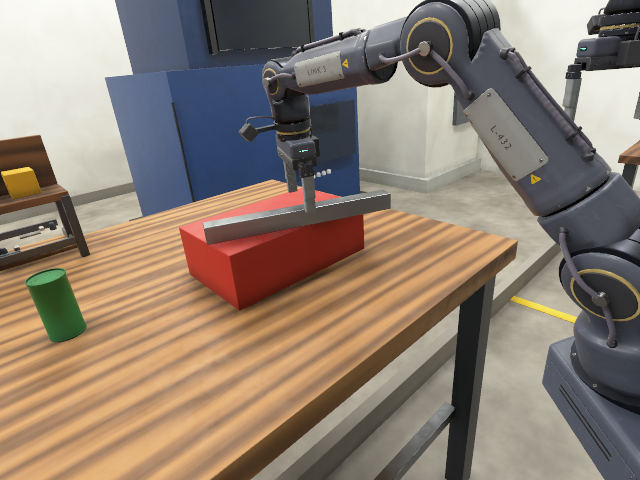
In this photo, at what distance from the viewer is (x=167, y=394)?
57.3 cm

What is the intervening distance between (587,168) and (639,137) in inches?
162.98

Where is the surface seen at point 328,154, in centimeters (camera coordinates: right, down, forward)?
(7.1, -71.3, 326.8)

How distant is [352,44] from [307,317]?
0.456m

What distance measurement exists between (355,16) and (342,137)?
9.573 feet

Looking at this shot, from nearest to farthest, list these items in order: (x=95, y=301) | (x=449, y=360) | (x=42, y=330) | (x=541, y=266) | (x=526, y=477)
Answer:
(x=42, y=330), (x=95, y=301), (x=526, y=477), (x=449, y=360), (x=541, y=266)

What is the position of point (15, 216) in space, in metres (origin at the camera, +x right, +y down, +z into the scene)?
(-3.237, -0.250, 4.165)

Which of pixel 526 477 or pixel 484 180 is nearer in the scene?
pixel 526 477

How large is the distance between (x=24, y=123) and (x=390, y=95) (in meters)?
3.821

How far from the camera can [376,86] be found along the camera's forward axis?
4.107 m

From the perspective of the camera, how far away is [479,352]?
3.458 ft

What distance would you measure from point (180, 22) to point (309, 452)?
240.1cm

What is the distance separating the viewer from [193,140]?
250.7 centimetres

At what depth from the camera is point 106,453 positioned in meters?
0.490

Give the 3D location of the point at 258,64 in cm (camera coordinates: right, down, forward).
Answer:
(-43.3, -123.7, 276.1)

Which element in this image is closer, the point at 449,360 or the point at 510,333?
the point at 449,360

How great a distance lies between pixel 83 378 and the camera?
2.025ft

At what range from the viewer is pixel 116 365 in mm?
640

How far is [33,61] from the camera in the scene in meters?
4.017

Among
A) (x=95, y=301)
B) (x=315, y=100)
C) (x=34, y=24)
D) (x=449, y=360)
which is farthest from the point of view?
(x=34, y=24)

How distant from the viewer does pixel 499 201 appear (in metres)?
3.672

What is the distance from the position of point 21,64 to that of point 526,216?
5.053 metres

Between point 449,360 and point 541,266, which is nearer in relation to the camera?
point 449,360
